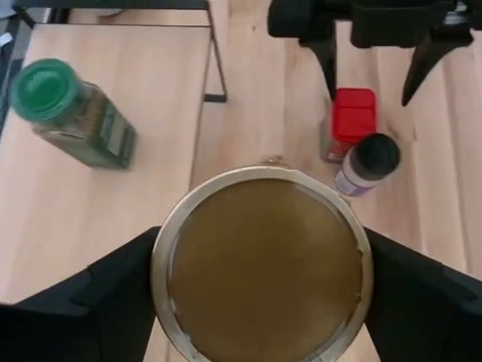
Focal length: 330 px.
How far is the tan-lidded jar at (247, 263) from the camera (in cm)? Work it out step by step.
Actual span ≈ 5.7 cm
Opposite edges: (152, 263), (373, 263)
Apparent span = 373 − 152 = 221 px
Distance from the camera = focal length × actual span ÷ apparent span = 330 × 5.7 ÷ 221 = 8.5 cm
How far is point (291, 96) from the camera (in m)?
0.466
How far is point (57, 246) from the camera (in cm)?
28.5
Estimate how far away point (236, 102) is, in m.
0.471
